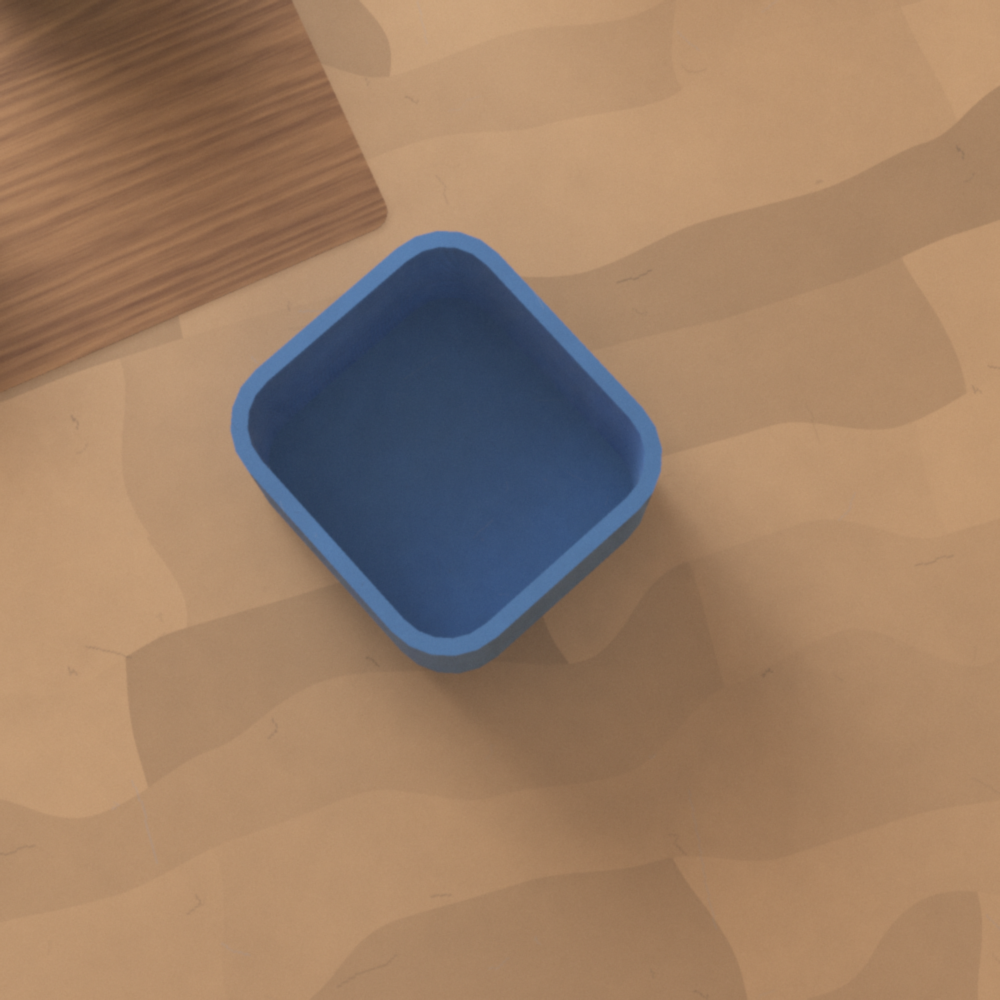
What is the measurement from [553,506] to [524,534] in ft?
0.05

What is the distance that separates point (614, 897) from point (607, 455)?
17.5 cm

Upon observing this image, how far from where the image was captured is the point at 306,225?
0.84 metres

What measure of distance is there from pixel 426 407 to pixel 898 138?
22.8 centimetres

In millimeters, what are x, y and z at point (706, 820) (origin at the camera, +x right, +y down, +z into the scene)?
(81, 126, 795)

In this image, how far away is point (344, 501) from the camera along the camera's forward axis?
0.81 m

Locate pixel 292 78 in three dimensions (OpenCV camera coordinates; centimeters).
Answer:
(-8.7, -17.7, 84.8)

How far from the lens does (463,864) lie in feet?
2.60

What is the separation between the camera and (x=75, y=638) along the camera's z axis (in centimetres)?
80.8

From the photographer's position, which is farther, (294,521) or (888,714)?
(888,714)

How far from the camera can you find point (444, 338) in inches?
32.51

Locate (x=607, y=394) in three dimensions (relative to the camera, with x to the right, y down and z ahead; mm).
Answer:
(40, -39, 750)

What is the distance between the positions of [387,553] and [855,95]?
275mm

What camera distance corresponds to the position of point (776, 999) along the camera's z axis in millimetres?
783

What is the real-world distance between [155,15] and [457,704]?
0.32m

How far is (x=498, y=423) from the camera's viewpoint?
0.82 m

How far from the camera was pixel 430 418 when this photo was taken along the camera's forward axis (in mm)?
820

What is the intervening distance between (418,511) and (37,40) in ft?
0.85

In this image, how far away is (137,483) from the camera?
0.82 metres

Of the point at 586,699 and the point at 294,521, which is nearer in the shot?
the point at 294,521

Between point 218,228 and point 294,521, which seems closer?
point 294,521
